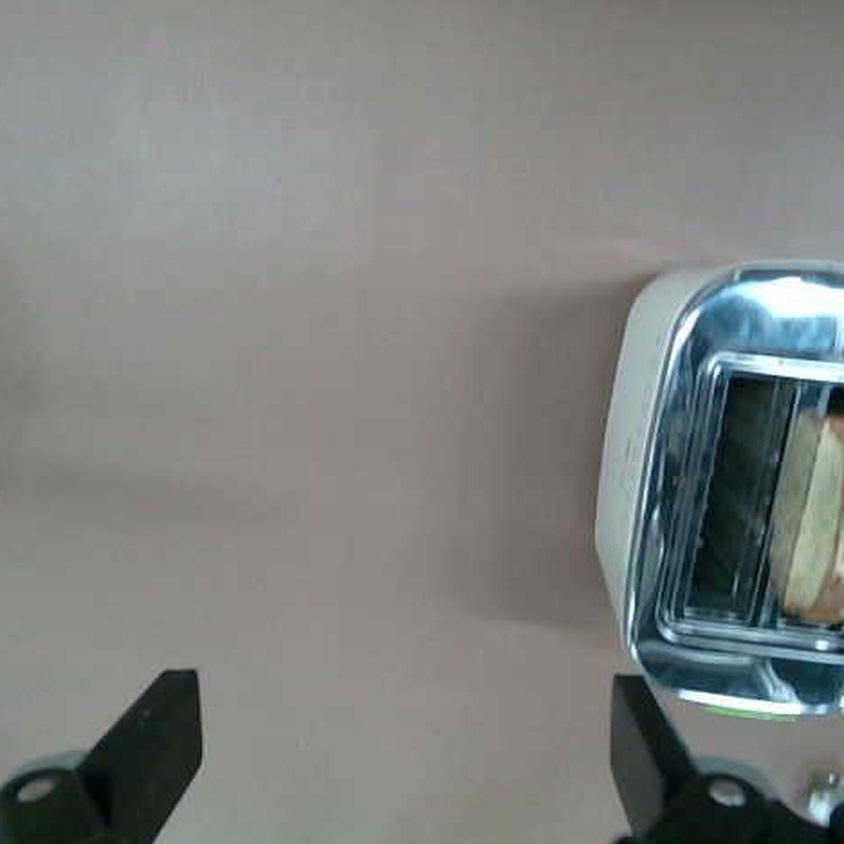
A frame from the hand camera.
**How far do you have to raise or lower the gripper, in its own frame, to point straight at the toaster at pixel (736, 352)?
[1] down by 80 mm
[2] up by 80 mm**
2

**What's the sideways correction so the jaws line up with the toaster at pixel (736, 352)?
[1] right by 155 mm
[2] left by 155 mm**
1

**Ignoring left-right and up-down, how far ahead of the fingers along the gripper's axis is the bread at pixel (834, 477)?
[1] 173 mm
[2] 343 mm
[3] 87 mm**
1

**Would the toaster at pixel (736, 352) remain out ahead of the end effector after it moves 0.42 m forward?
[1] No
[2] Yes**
1

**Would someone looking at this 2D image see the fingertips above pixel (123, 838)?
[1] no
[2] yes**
2

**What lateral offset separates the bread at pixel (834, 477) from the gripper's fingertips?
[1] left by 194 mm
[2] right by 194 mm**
2

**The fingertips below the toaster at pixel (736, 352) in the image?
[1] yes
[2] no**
1

